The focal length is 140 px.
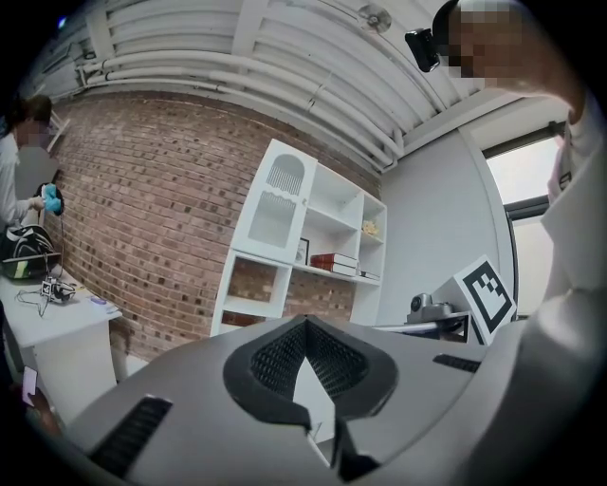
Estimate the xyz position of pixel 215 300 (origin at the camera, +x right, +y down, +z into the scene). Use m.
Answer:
(-0.538, 0.349, 0.763)

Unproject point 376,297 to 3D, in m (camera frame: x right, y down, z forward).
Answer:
(0.529, 0.396, 0.944)

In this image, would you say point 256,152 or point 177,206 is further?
point 256,152

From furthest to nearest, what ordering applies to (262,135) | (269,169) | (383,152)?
1. (383,152)
2. (262,135)
3. (269,169)

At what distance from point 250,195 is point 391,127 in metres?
1.779

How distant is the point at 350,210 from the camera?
1.028 meters

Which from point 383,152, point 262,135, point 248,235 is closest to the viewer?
point 248,235

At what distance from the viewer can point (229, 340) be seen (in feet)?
0.224

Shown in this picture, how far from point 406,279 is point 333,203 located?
909mm

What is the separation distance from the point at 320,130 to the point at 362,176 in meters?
0.692

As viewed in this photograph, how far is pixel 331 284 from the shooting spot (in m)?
1.118

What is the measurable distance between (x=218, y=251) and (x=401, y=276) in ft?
4.752

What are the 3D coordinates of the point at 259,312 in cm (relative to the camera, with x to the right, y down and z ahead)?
(-19.9, 31.2, 59.2)

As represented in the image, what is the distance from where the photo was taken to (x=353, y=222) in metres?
0.966

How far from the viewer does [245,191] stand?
0.921 metres

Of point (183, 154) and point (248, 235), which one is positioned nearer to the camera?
point (248, 235)

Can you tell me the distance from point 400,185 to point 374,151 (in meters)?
0.486

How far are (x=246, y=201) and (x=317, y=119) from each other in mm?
1113

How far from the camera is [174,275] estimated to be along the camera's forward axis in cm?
67.7

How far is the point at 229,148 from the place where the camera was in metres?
0.900

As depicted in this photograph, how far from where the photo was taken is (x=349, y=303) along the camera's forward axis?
1.172 metres

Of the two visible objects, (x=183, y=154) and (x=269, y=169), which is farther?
(x=183, y=154)

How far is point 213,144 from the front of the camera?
2.780ft
